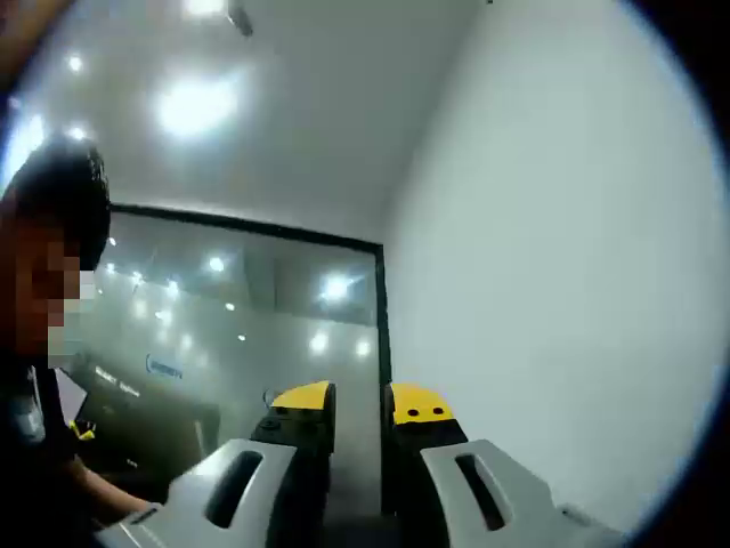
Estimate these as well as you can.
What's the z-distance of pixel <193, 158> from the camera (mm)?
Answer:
Estimated at 1125mm.
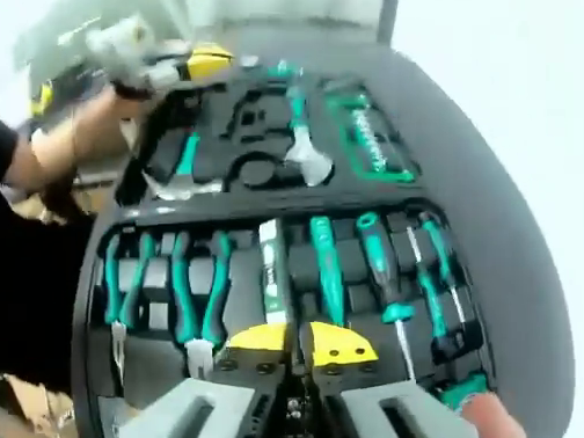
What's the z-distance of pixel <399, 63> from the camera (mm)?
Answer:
Estimated at 541mm.
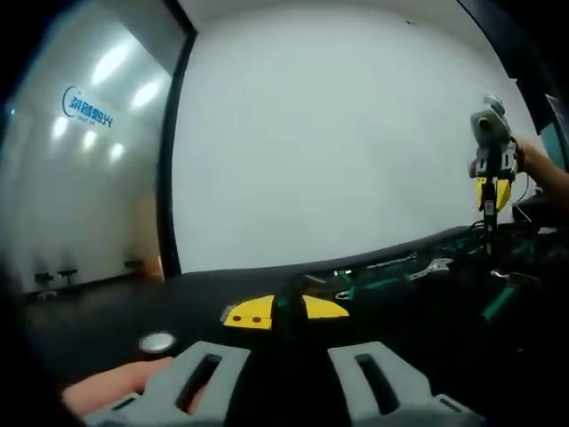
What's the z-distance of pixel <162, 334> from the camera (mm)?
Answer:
Estimated at 155mm.
